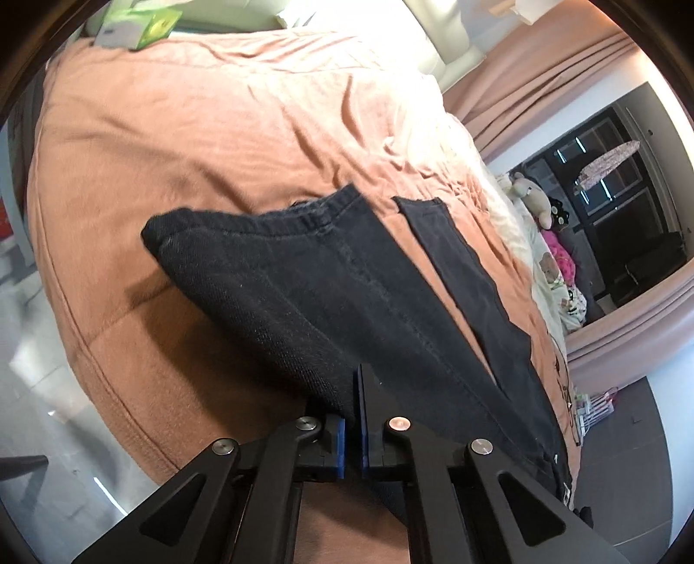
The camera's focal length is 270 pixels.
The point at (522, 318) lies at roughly 22.4in from the camera.
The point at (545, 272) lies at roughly 53.1in from the camera.
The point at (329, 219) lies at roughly 8.2in from the camera.
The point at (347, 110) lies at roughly 14.3in from the camera.
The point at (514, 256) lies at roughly 31.3in from the camera.
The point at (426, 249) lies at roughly 13.3in from the camera.
